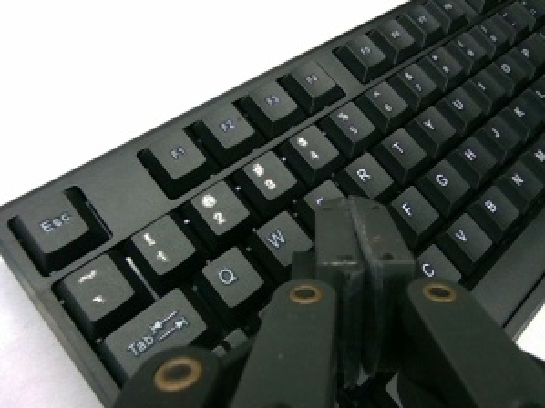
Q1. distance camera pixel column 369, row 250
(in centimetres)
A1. approximately 7.9 cm

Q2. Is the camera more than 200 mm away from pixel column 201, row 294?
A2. no

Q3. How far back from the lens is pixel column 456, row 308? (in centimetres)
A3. approximately 6.2 cm

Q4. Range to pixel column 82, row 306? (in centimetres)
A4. approximately 10.5 cm

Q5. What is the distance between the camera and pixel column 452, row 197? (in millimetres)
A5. approximately 133 mm

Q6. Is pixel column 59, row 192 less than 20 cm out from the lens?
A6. yes

